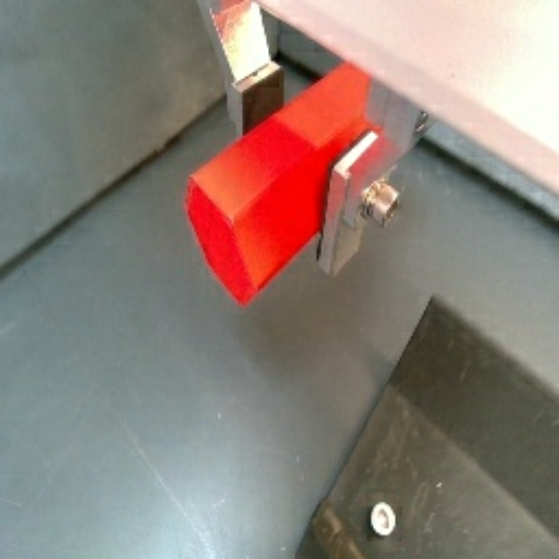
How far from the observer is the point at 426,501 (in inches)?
5.94

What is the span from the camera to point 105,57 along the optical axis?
0.234 metres

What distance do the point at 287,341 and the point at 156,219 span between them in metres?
0.113

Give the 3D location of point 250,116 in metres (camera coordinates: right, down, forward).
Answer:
(-0.010, -0.053, 0.145)

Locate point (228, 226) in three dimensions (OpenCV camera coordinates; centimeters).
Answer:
(-1.5, -1.4, 11.1)

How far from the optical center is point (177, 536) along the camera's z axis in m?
0.151

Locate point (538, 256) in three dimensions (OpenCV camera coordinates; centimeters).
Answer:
(17.3, -1.2, 22.1)

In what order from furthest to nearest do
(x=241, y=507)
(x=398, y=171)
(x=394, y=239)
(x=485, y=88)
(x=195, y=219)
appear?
(x=398, y=171), (x=394, y=239), (x=241, y=507), (x=195, y=219), (x=485, y=88)

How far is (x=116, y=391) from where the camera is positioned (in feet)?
0.594

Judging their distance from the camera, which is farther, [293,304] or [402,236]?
[402,236]

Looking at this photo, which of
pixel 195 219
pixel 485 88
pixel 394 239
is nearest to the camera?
pixel 485 88

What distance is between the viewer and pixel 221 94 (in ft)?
0.940

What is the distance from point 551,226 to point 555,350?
7.8cm

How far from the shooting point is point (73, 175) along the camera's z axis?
0.747 feet

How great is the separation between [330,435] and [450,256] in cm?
12.2

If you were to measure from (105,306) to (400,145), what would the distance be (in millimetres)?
176

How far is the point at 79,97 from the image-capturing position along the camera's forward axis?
8.94 inches

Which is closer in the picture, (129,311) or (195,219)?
(195,219)

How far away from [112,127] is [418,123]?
0.214m

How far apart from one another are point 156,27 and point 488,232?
0.859 ft

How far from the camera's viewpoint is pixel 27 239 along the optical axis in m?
0.215

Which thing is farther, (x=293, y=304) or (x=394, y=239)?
(x=394, y=239)

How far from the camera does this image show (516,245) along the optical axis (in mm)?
225
